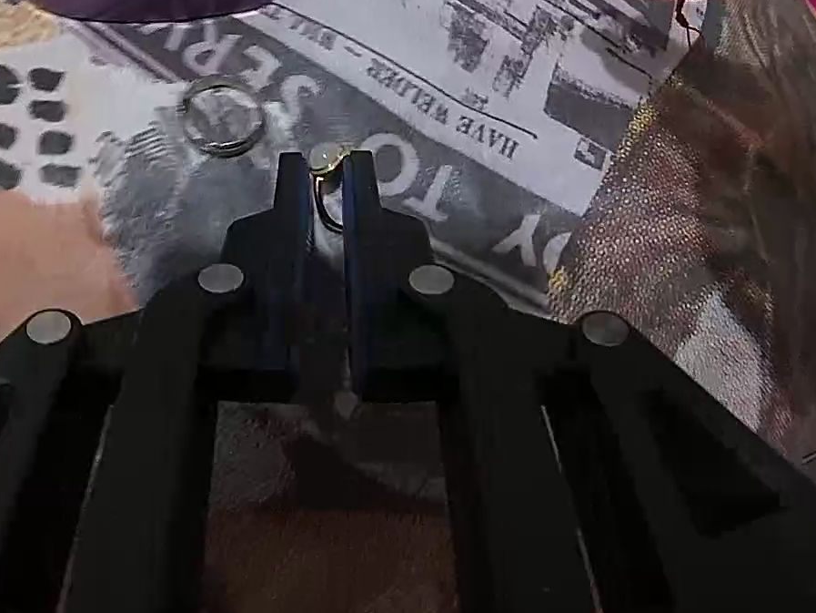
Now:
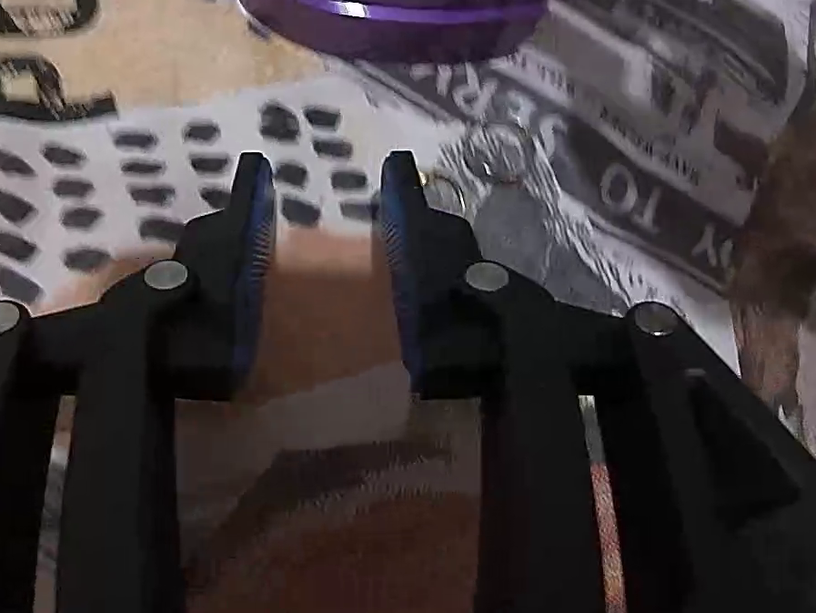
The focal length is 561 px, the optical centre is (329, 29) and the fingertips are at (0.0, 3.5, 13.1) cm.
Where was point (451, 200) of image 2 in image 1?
[154, 167]
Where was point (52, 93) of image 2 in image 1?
out of view
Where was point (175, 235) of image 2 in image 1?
out of view
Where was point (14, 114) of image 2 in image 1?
out of view
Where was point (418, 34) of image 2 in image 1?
out of view
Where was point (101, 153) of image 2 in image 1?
out of view
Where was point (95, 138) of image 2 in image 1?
out of view
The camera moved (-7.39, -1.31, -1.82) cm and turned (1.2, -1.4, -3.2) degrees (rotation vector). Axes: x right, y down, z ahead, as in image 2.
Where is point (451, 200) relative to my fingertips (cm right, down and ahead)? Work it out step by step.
Same point in image 1: (154, 167)
Lens distortion: small
Corrected for the turn = (154, 167) rotated by (-1.2, 1.4, 3.2) degrees = (160, 169)
Parallax in x = 160 - 451 = -291 px
Pixels from centre = 160 - 329 = -169 px
Depth = (focal length · move right - pixels from centre · move ahead) / parallax = (561 · (-7.39) - (-169) · (-1.82)) / (-291) = (-4145.79 - 307.58) / (-291) = -4453.37 / (-291) = 15.3 cm
Right of the camera ≈ 3.5 cm
Down from the camera ≈ 4.9 cm
From the fingertips = (right, down, depth) - fingertips = (3.5, 4.9, 15.3) - (0.0, 3.5, 13.1) = (3.5, 1.4, 2.2) cm
Between the fingers? no
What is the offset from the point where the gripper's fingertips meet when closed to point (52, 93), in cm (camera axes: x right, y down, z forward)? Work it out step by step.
Same point in image 1: out of view, so can't triangulate
Estimated depth ≈ 14.5 cm
Right of the camera ≈ -7.9 cm
Down from the camera ≈ 1.8 cm
From the fingertips = (right, down, depth) - fingertips = (-7.9, 1.8, 14.5) - (0.0, 3.5, 13.1) = (-7.9, -1.7, 1.4) cm
Between the fingers? no
